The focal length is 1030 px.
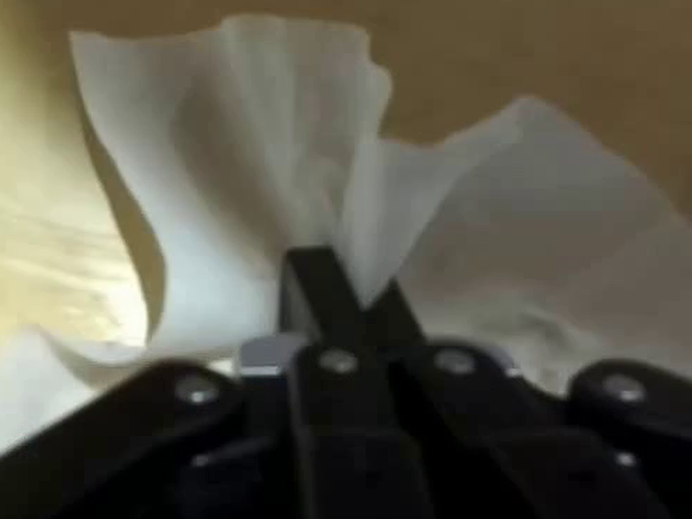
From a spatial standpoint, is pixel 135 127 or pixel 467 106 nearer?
pixel 135 127

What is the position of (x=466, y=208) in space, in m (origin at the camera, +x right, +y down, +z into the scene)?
(0.018, -0.008, 0.171)

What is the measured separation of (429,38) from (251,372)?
87 mm

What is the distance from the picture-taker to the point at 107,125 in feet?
0.554

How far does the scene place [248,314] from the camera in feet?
0.556

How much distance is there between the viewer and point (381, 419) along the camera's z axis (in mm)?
116

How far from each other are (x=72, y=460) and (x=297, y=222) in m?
0.071

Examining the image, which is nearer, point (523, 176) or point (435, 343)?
point (435, 343)

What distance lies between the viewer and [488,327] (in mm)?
172

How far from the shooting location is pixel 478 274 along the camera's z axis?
171 mm

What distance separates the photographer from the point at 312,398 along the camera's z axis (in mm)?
122

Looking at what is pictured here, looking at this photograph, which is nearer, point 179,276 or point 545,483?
point 545,483

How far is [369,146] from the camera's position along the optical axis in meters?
0.168

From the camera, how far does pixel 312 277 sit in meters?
0.158

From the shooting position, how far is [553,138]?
174mm

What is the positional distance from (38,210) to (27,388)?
0.104 feet

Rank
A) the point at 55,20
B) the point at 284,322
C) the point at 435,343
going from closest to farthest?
the point at 435,343
the point at 284,322
the point at 55,20

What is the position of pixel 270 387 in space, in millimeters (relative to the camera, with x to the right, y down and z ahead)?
(-10, 16, 133)

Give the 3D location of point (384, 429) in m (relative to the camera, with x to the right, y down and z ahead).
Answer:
(0.004, 0.018, 0.110)

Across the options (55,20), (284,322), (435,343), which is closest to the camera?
(435,343)

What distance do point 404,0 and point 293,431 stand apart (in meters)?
0.110
